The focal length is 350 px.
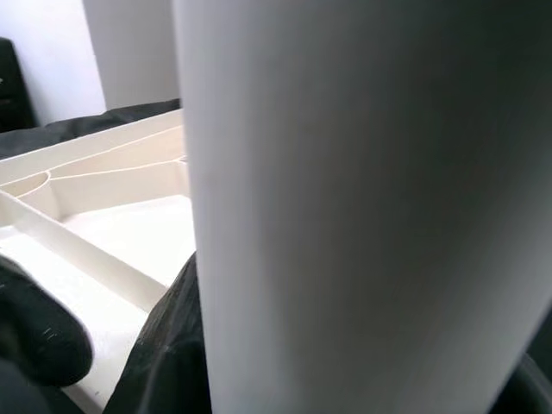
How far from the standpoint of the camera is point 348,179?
0.047 m

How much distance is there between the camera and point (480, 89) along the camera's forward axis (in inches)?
1.64

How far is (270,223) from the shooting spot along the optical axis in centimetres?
5.3

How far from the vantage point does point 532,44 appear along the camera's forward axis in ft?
0.130

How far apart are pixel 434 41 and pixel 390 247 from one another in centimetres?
2.7

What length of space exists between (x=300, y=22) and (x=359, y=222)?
0.088 ft

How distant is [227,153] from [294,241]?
0.054 feet

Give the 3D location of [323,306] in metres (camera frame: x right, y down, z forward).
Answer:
(0.007, 0.016, 0.055)

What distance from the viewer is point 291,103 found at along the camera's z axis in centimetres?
4.7

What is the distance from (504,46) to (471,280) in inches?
1.26

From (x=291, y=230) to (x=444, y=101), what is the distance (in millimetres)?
26

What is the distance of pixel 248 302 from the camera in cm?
5.9

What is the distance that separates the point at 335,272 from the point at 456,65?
0.031m

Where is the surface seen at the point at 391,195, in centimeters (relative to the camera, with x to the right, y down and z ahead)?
(1.5, -0.1, 4.6)

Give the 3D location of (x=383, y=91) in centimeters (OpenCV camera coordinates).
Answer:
(1.3, -1.3, 4.3)

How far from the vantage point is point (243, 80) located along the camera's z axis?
0.157 feet

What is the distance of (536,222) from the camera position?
50 millimetres

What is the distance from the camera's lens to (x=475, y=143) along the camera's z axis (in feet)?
0.144
